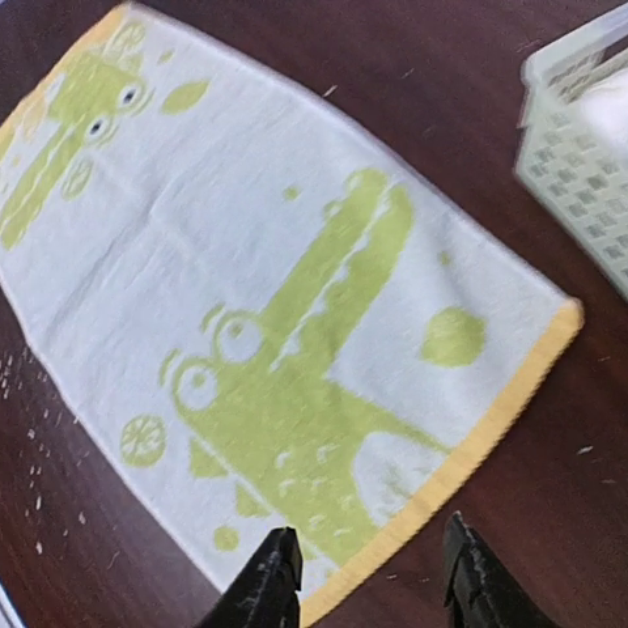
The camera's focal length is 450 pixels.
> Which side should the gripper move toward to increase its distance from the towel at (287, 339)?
right
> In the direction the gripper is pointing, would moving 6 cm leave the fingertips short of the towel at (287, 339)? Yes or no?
yes
